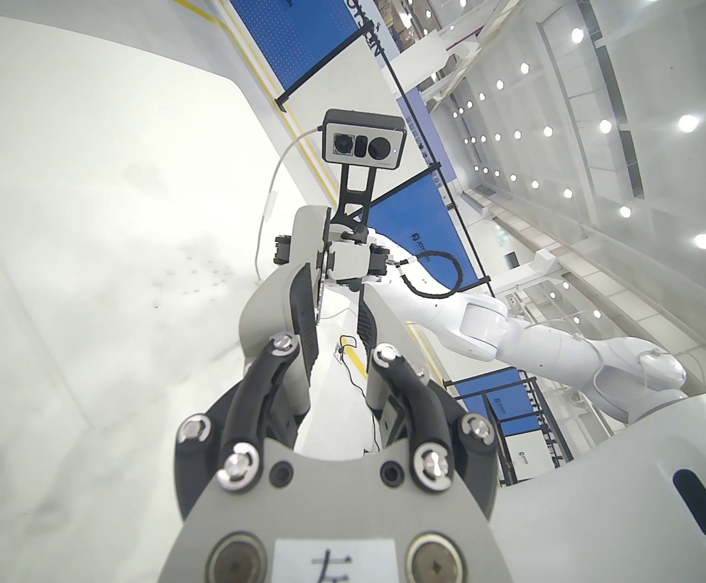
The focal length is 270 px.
<question>At what distance from the camera does the spot at <188, 83> appear (meters)?</question>
<answer>0.42 m</answer>
<question>More than 2 m between the camera and the spot at <602, 193>? (yes/no)</question>
<answer>yes</answer>
<question>Determine whether the spot at <556, 311> or the spot at <517, 517> is closer to the camera.</question>
<answer>the spot at <517, 517></answer>
<question>Which sits in front relative to the camera, the spot at <570, 167> or the spot at <164, 103>?</question>
<answer>the spot at <164, 103></answer>
<question>Depth to the spot at <142, 26>, please. (Unit: meters)</question>
<answer>1.24 m</answer>
<question>Estimate the real-world distance between the spot at <164, 103> and the spot at <142, 26>. (Unit: meters)</question>
<answer>1.65 m</answer>
